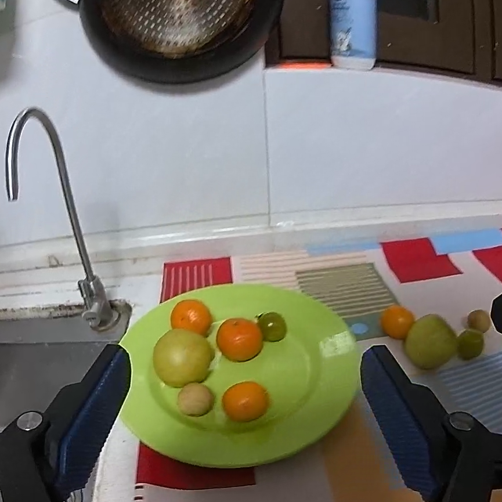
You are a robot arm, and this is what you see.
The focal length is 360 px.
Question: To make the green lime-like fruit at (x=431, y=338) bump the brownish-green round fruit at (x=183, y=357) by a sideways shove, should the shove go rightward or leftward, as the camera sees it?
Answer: leftward

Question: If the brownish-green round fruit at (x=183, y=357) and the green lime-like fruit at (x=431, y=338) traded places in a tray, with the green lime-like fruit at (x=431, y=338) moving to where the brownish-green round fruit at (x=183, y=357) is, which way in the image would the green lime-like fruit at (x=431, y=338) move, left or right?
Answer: left

